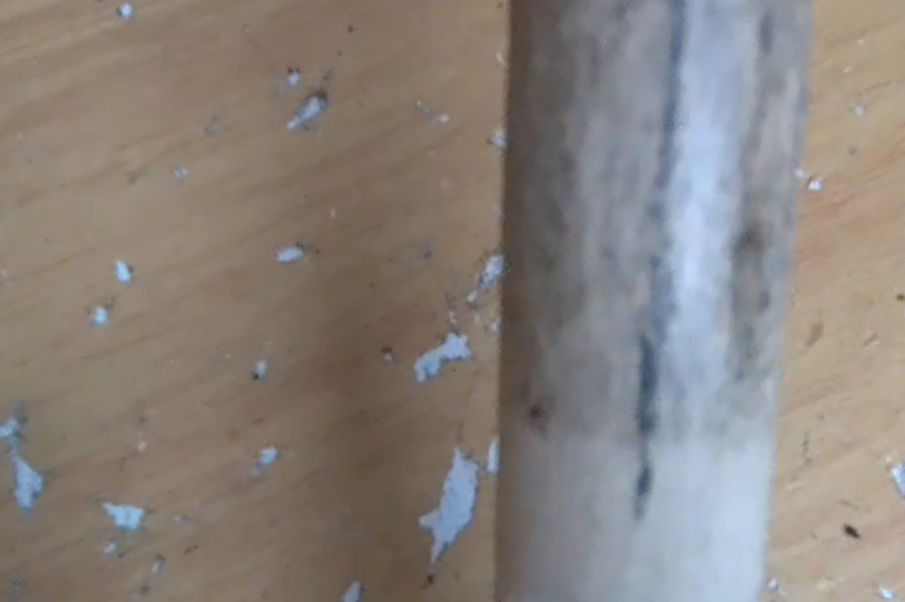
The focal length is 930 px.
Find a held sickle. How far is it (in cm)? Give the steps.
Position in the image: (644, 319)
Endpoints: (501, 365), (779, 377)
Size in the image = sqrt((779 - 501)^2 + (377 - 365)^2) = 278 px
Actual size: about 2.1 cm
Depth = focal length * actual size / size in the image = 930 * 2.1 / 278 = 7.0 cm
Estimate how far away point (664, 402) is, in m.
0.068
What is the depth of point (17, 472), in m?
0.122
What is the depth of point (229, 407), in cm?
12.7
